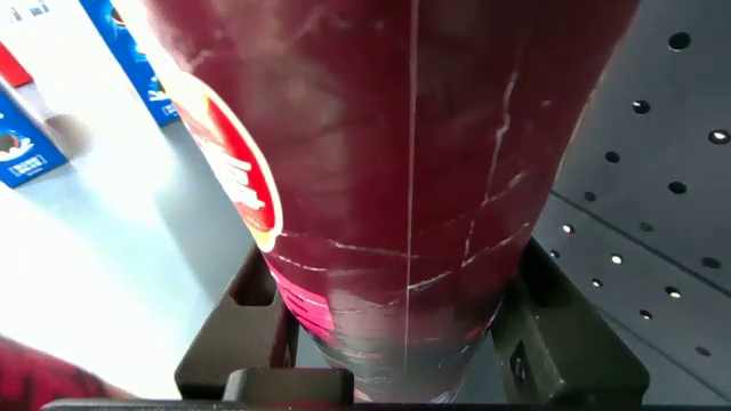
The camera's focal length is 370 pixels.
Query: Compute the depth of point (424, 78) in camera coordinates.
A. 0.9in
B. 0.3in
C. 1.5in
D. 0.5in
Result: C. 1.5in
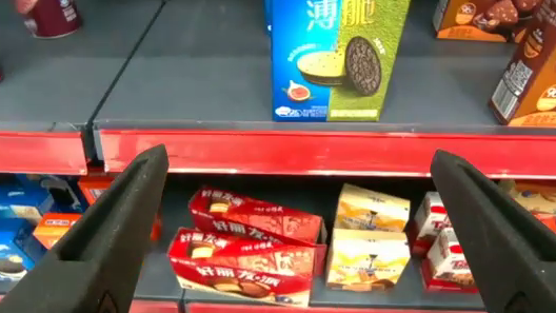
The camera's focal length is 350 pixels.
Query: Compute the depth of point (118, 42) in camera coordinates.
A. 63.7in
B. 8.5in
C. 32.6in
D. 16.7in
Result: D. 16.7in
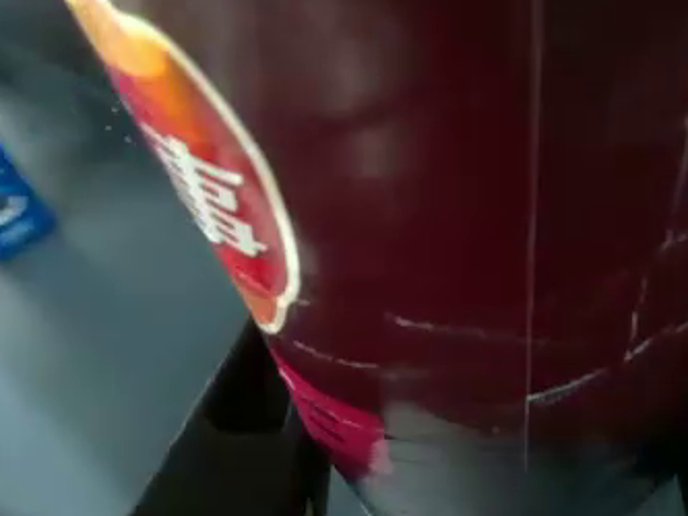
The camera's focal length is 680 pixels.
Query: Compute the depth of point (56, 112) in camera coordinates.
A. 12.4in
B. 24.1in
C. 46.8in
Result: B. 24.1in
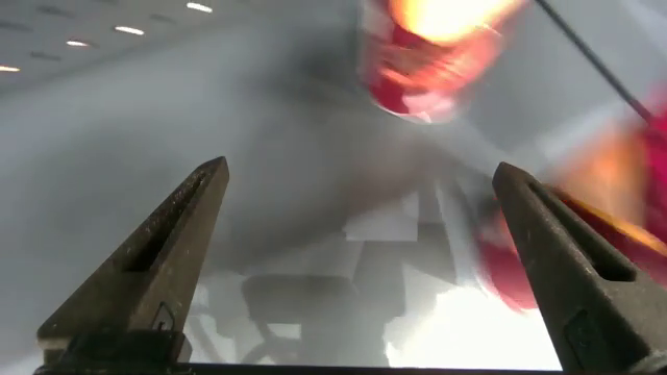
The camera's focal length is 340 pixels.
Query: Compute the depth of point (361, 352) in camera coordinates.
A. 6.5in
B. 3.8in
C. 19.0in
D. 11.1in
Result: A. 6.5in
